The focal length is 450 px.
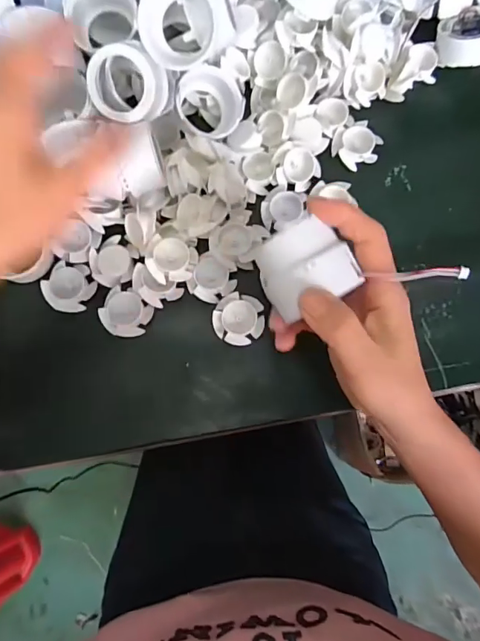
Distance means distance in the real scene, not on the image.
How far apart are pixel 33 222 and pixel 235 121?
0.21 metres

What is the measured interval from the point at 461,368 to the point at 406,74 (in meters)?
0.25

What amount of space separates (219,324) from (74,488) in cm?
84.6

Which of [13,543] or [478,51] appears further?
[13,543]

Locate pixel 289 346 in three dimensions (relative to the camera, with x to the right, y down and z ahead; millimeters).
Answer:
(33, 17, 295)

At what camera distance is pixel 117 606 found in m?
0.50

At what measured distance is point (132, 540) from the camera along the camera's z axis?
53.4cm

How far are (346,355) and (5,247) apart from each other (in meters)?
0.18

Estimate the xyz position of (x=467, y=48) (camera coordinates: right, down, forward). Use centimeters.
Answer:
(19.4, -23.2, 38.3)

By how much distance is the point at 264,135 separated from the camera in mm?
389

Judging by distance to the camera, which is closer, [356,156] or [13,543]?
[356,156]

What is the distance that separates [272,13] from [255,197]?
0.15 metres

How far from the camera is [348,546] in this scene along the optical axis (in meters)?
0.51

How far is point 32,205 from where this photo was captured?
21.9 centimetres

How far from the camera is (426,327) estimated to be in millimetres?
371

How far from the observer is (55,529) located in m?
1.01

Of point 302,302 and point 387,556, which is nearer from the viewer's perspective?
point 302,302

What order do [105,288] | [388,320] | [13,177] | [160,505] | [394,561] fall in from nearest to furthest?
[13,177]
[388,320]
[105,288]
[160,505]
[394,561]

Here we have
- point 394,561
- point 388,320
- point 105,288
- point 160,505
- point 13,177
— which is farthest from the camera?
point 394,561

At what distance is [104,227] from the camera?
0.37 meters

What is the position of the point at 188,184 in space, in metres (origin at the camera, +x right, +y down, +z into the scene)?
(-0.041, -0.109, 0.359)

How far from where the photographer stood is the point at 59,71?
0.34 metres

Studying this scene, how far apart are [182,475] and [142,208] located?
344 mm
